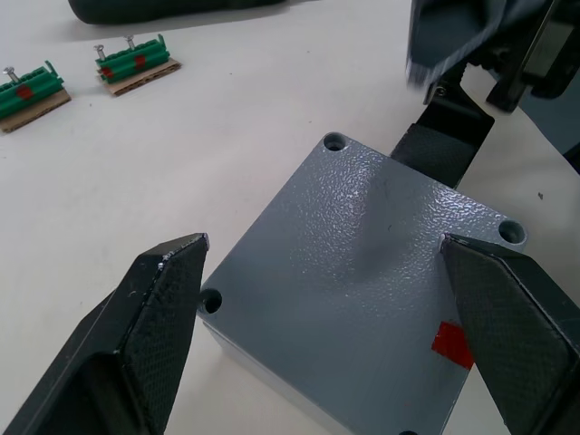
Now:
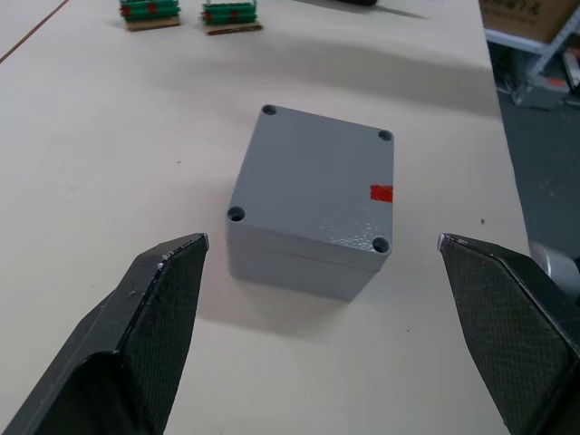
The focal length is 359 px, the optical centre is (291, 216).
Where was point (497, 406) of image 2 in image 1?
on the gripper
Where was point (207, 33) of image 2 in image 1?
[114, 93]
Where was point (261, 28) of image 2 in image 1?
[179, 66]
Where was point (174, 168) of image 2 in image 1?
hidden
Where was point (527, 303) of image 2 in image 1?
on the gripper
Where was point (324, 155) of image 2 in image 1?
[388, 224]
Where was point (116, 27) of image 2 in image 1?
out of view
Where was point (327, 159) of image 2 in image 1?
[396, 229]
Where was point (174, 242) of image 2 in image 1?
on the gripper
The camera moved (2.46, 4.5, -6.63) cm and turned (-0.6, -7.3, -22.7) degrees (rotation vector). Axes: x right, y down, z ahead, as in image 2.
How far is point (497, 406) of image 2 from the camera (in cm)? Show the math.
Match in image 1: it moves with the camera, so can't triangulate
Estimated depth ≈ 7.3 cm
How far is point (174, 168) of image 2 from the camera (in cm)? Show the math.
Match in image 1: hidden, so can't triangulate
Estimated depth ≈ 22.5 cm
